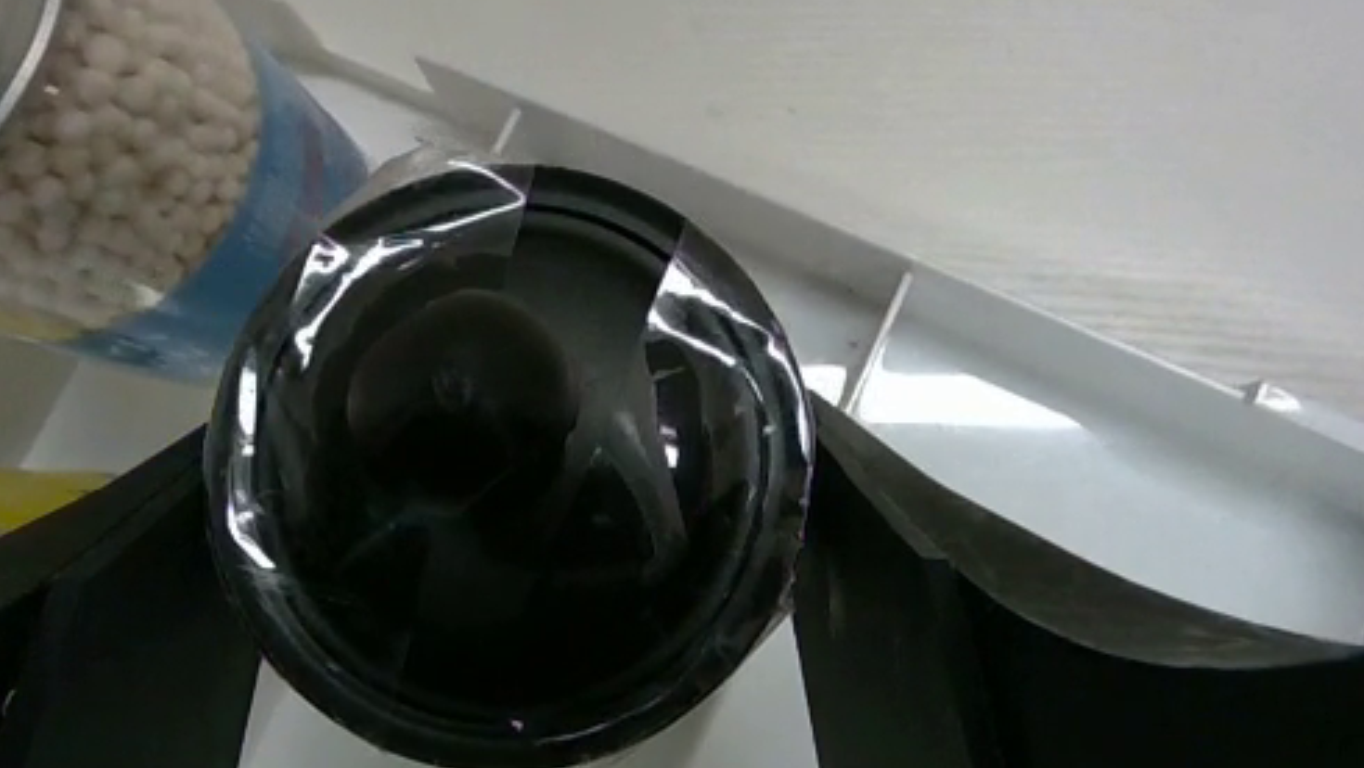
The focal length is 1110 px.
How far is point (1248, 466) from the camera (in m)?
0.20
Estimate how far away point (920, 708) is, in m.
0.08
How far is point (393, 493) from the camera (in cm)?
11.0
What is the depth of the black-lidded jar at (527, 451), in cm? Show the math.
Physical span ≈ 6.2 cm
Endpoints: (293, 685), (724, 255)
Apparent span = √((724 − 293)² + (685 − 255)²) = 609 px
Depth = focal length × physical span ÷ apparent span = 1110 × 6.2 ÷ 609 = 11.3 cm
